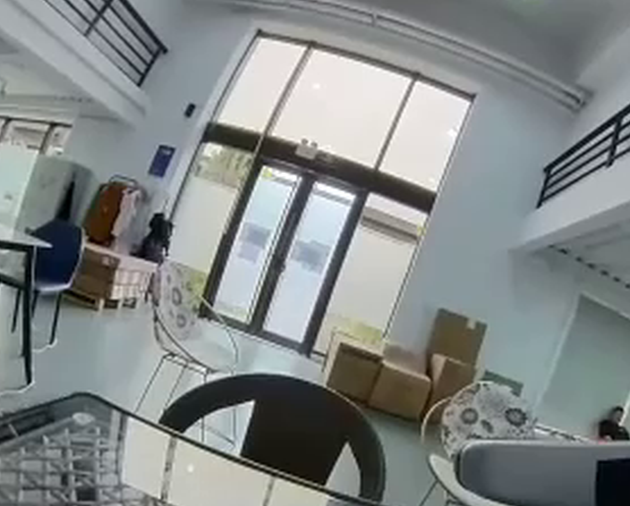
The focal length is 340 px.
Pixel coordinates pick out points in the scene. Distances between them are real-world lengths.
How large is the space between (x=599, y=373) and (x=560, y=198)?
8.460 ft

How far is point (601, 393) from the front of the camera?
3.364 meters

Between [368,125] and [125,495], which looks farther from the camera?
[368,125]

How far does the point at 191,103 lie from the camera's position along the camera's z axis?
459.2cm

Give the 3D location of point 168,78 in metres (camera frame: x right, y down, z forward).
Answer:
(-2.006, -2.394, 4.696)

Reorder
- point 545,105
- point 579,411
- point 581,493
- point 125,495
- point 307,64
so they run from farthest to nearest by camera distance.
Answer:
point 307,64
point 545,105
point 579,411
point 125,495
point 581,493

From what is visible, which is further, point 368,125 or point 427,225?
point 368,125

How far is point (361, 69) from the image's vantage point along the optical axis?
476.9 cm

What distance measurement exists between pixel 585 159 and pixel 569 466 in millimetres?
4071

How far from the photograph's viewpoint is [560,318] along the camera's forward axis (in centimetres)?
360.0

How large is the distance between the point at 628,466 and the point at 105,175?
5460 millimetres

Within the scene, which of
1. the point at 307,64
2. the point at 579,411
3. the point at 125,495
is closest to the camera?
the point at 125,495

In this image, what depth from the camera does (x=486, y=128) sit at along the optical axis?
413.9cm

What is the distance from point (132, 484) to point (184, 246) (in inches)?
180.65

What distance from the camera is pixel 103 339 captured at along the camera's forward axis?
254.3cm

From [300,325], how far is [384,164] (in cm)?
233.7

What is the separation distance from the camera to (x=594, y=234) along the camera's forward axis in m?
2.829

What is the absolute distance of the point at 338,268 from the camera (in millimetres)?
4424

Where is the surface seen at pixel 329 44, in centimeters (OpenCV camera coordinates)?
(9.3, -293.4, 478.7)

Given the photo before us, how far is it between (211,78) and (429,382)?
4601 millimetres

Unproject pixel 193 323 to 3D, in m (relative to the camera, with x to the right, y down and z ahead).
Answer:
(-0.622, 0.332, 1.741)

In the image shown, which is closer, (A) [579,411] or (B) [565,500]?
(B) [565,500]

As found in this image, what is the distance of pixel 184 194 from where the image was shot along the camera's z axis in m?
4.786
